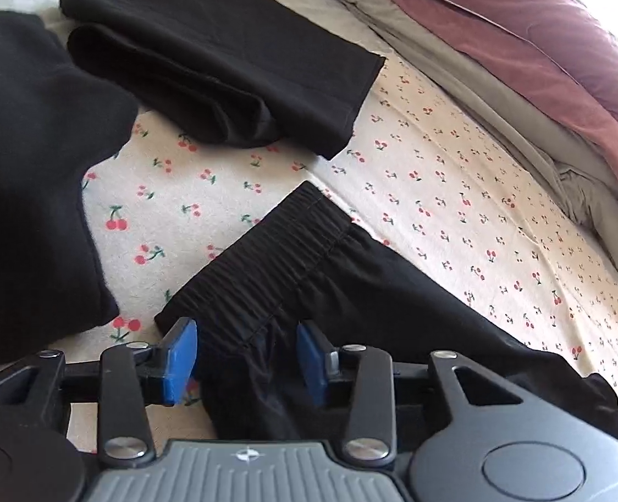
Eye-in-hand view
The estimated depth of the point at 162,10 from the camera is 326 mm.
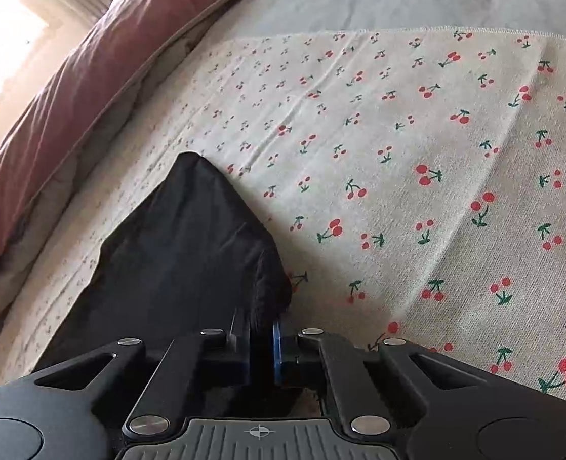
The estimated depth of the point at 348,308 from the camera is 188 mm.
